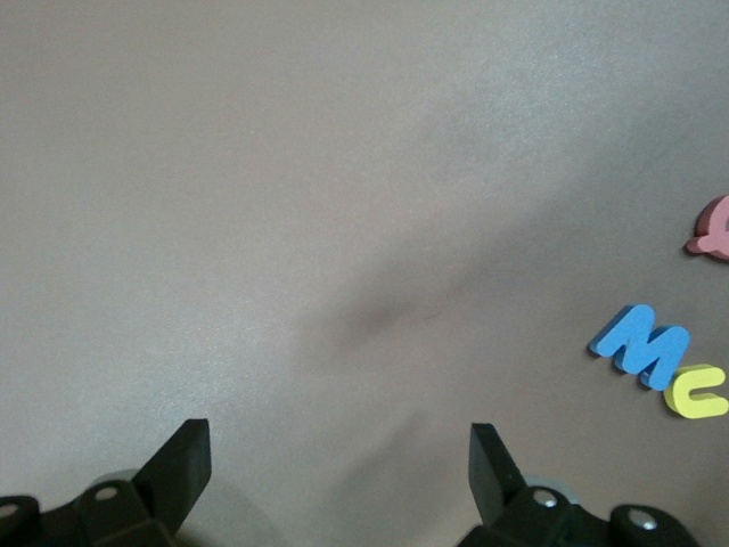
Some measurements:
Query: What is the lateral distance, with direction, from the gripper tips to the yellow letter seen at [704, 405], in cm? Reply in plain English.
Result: The arm's lateral step to align the jaws with the yellow letter seen at [704, 405] is 17.0 centimeters right.
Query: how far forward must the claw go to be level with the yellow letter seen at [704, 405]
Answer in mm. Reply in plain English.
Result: Along the gripper's pointing direction, the yellow letter seen at [704, 405] lies ahead of the fingertips by 44 millimeters.
